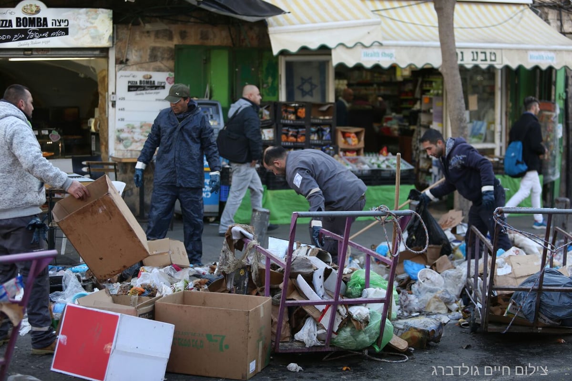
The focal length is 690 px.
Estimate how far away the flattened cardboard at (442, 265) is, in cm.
723.4
